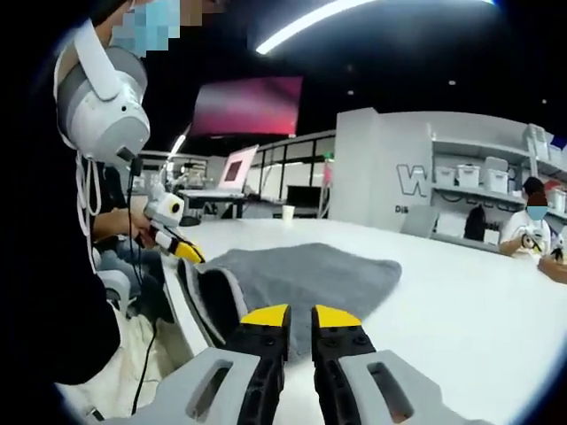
Q: Would you say the spot at (365, 227) is behind the spot at (299, 361), depth-wise, from the camera's view? Return JSON.
A: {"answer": true}
Q: 1 meter: is the spot at (418, 172) farther than that from the camera? Return JSON.
A: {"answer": true}
Q: Is the spot at (311, 181) located more distant from the camera compared to the spot at (353, 126)? Return JSON.
A: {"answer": true}
Q: Of the two, the spot at (329, 157) and the spot at (272, 214), which is closest to the camera? Return JSON.
A: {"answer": "spot at (272, 214)"}
